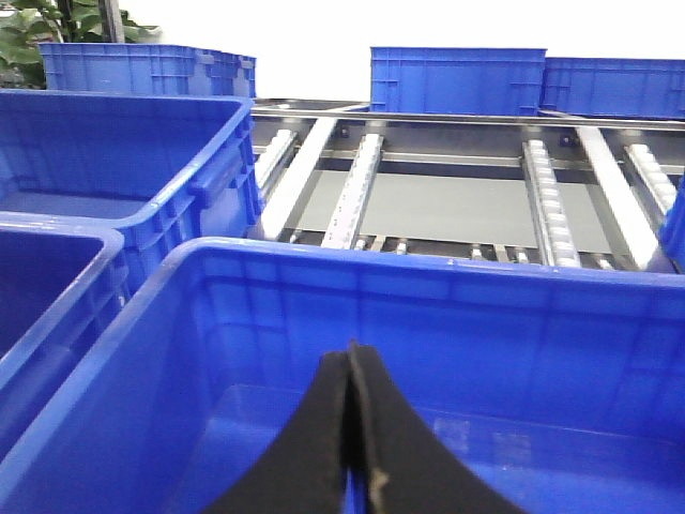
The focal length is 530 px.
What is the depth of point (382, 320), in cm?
42.2
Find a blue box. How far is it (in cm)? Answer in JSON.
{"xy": [155, 168], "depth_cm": 78.3}
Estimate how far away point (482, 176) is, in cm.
103.6
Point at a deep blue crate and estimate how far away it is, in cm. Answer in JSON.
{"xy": [439, 80], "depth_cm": 137.3}
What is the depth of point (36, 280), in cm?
47.5
